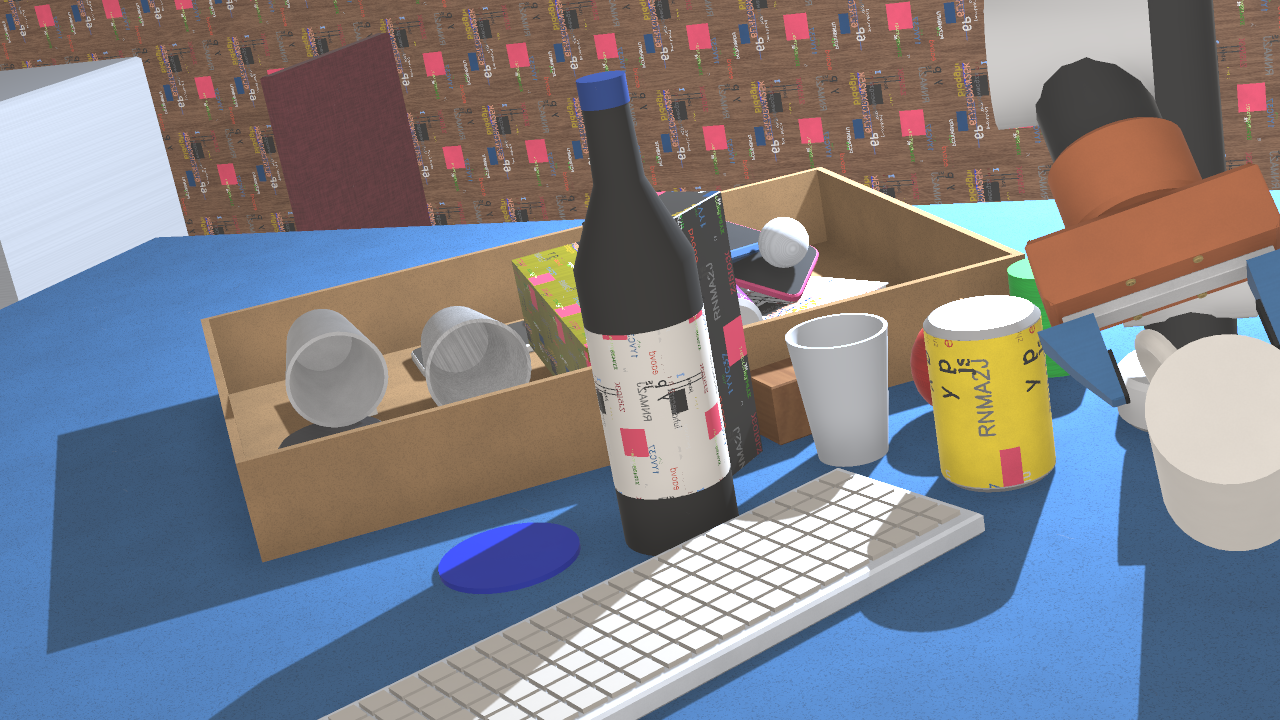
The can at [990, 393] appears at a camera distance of 108.8 centimetres.
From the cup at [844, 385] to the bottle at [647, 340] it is 17.1 centimetres.
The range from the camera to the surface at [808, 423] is 125.3 centimetres.
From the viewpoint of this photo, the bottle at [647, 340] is 106.1 centimetres away.
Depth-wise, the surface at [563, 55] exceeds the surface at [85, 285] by 298.7 centimetres.
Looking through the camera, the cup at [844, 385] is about 116.5 centimetres away.
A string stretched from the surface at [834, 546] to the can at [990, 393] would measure 14.3 centimetres.
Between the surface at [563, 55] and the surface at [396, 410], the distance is 372.9 centimetres.
